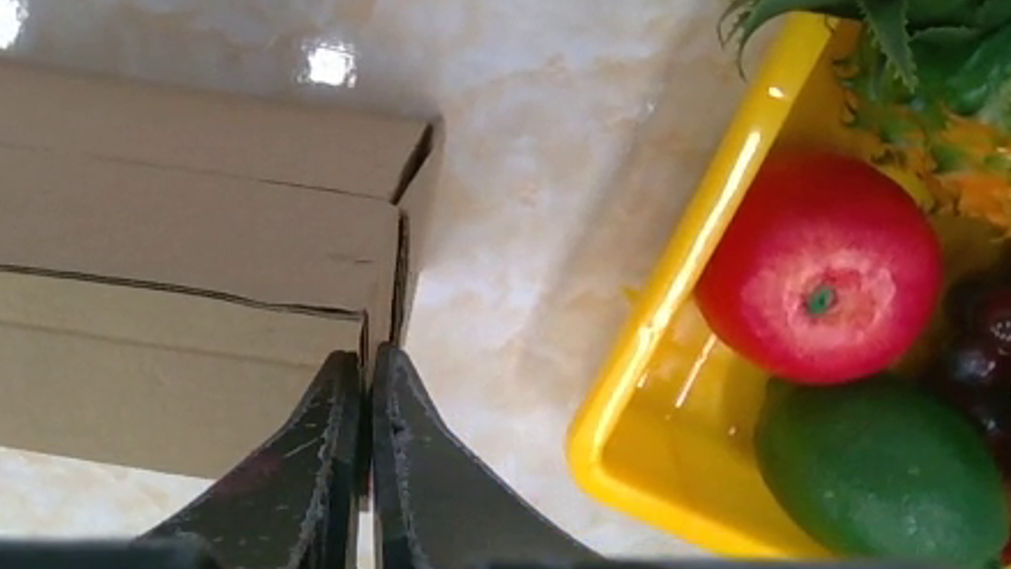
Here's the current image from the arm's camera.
Tell me how wide the red apple is. Measure in meters.
The physical width of the red apple comes out to 0.066 m.

Now find how far the fruit tray seen at (659, 436) is from the red apple seen at (823, 275). Measure in meters.
The red apple seen at (823, 275) and the fruit tray seen at (659, 436) are 0.103 m apart.

which one is more distant the red apple or the fruit tray
Checking the red apple against the fruit tray, the farther from the camera turns out to be the fruit tray.

